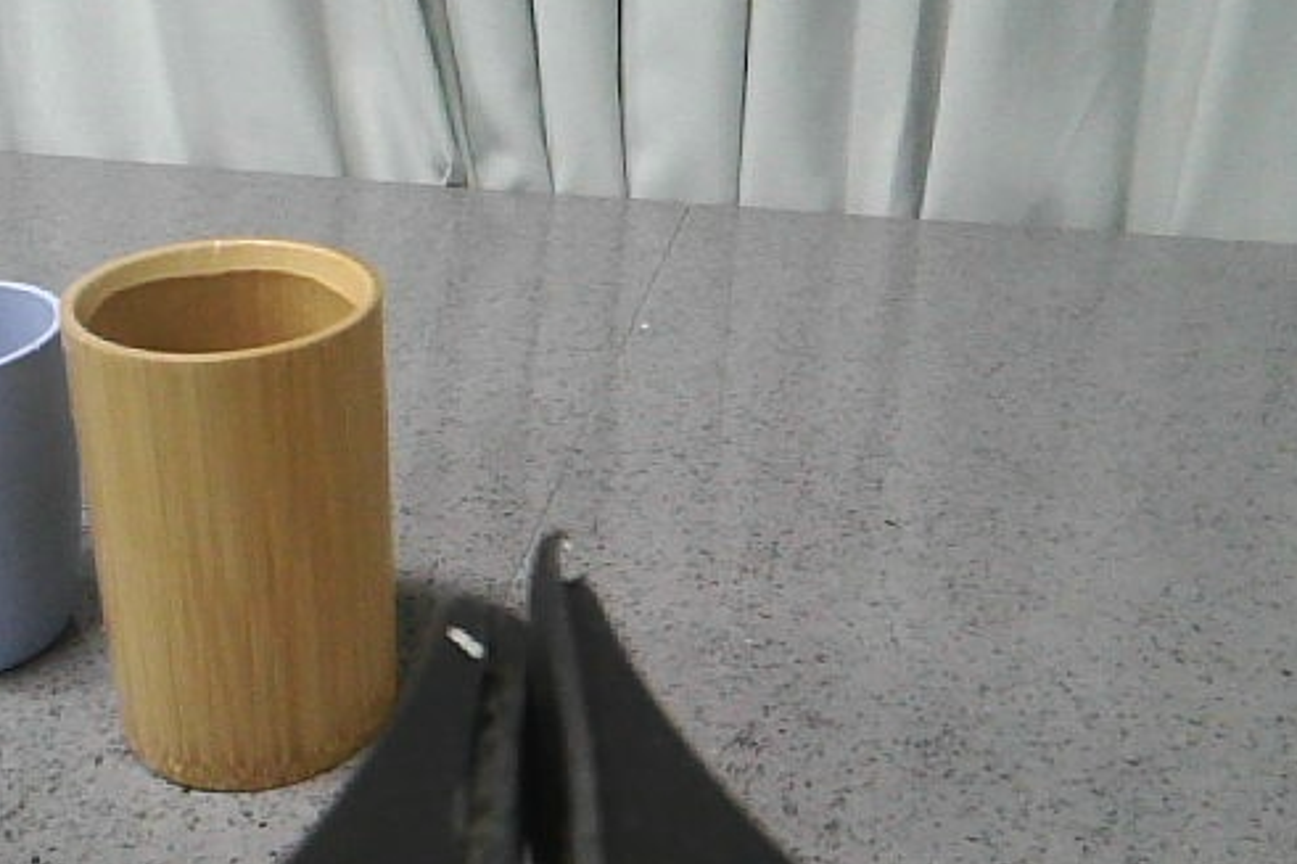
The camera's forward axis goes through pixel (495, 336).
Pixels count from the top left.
Measured from the camera, what are the coordinates of the tan bamboo cup along x right, y down, z forward? Please use meters.
(-0.064, 0.004, 0.306)
